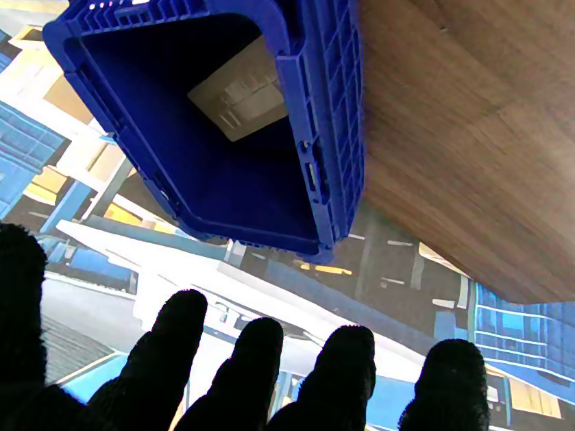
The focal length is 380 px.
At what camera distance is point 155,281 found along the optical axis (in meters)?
0.391

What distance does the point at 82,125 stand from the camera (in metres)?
0.405

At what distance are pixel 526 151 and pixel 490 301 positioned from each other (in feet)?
0.993

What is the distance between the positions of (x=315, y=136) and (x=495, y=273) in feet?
1.484

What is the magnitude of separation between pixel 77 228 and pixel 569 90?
0.458m

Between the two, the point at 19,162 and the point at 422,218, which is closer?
the point at 19,162

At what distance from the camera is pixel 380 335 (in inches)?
20.04

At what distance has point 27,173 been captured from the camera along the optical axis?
0.346m

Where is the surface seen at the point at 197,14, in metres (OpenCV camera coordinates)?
(-0.050, -0.113, 0.206)

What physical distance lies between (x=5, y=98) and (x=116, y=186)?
15.4 centimetres

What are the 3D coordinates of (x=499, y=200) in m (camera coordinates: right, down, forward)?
(0.235, -0.016, 0.478)

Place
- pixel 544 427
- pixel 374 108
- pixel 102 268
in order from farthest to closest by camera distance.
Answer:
1. pixel 544 427
2. pixel 374 108
3. pixel 102 268

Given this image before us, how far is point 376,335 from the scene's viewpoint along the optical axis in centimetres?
50.7

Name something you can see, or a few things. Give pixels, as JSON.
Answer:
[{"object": "brown box", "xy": [240, 96]}]

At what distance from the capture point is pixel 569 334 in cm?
67.8

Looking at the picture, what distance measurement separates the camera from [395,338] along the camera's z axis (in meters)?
0.519

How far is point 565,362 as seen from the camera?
2.129ft

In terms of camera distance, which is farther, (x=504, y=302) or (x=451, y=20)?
(x=504, y=302)
